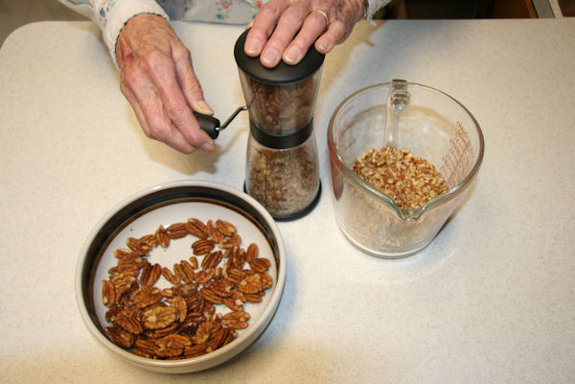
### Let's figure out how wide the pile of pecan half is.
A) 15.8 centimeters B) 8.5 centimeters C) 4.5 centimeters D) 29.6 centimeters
A

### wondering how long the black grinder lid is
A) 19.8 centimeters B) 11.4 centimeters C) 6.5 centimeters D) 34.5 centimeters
C

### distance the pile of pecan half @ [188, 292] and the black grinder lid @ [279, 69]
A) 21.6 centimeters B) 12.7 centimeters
A

